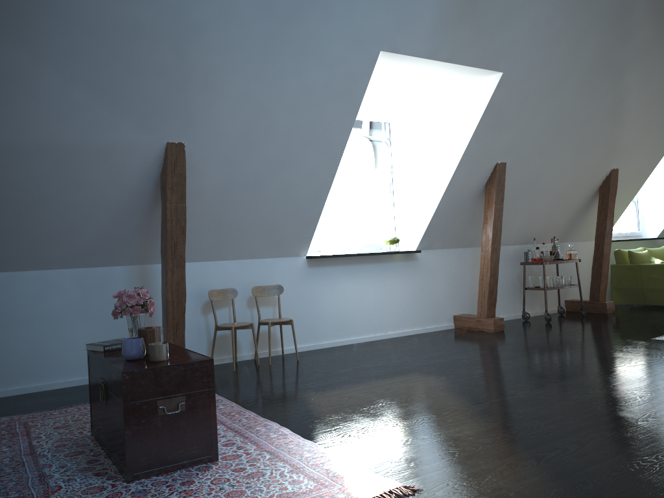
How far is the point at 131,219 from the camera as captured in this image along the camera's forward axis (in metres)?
4.63

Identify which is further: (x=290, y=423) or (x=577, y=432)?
(x=290, y=423)

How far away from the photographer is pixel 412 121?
655 centimetres

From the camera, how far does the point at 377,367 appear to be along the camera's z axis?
4.75 meters

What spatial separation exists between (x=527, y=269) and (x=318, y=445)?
5.46 m

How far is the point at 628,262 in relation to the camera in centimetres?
813

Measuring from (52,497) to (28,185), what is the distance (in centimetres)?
244

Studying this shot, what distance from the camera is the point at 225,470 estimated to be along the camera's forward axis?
8.58 feet

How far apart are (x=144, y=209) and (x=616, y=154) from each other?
5.74m

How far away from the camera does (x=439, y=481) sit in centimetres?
237

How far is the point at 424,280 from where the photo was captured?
6655 mm

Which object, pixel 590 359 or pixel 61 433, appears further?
pixel 590 359

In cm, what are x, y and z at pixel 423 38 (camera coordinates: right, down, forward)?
(76, -175, 477)

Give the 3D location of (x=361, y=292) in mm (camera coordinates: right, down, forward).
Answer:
(317, 470, 6181)

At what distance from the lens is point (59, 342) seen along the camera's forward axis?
4.62m

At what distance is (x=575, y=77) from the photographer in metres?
5.92

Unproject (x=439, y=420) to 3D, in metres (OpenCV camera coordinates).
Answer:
(0.60, 0.96, 3.21)

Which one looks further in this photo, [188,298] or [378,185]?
[378,185]

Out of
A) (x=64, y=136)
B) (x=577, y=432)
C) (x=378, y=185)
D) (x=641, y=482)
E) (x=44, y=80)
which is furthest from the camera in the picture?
(x=378, y=185)

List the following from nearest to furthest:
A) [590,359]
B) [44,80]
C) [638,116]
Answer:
[44,80] → [590,359] → [638,116]

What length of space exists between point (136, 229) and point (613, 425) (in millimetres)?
3679

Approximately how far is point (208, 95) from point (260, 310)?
218 centimetres

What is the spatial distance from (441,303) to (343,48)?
11.1 feet
